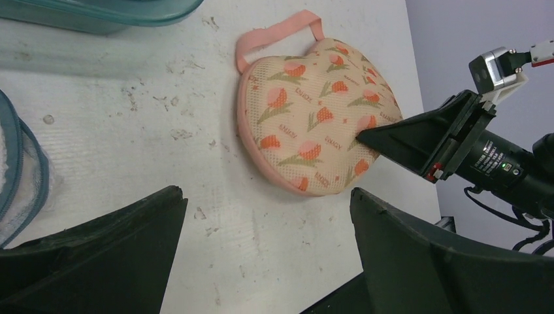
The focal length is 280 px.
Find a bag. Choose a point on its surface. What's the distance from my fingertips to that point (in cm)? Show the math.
Where the fingertips would meet: pixel (265, 192), depth ≈ 14.9 cm
Bag: pixel (316, 97), depth ≈ 32.8 cm
Forward = object depth - fingertip depth = 32.8 - 14.9 = 17.9 cm
Right of the fingertips ≈ 5.3 cm
Down from the fingertips ≈ -8.9 cm
Total distance = sqrt(forward^2 + right^2 + down^2) = sqrt(17.9^2 + 5.3^2 + (-8.9)^2) = 20.7 cm
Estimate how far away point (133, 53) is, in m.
0.251
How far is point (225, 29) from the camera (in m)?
0.323
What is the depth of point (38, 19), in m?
0.201
